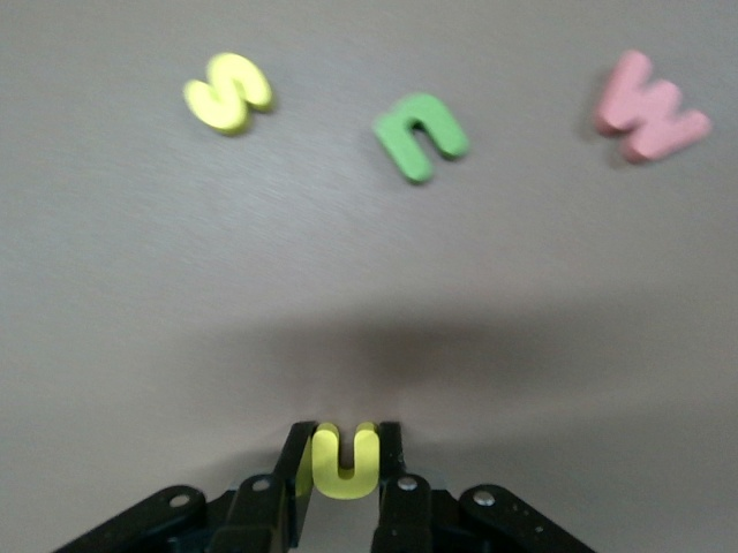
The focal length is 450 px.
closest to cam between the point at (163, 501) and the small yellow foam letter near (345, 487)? point at (163, 501)
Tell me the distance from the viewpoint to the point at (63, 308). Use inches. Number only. 6.0
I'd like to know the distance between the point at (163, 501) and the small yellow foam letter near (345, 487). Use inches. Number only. 2.3
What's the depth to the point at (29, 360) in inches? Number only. 6.1
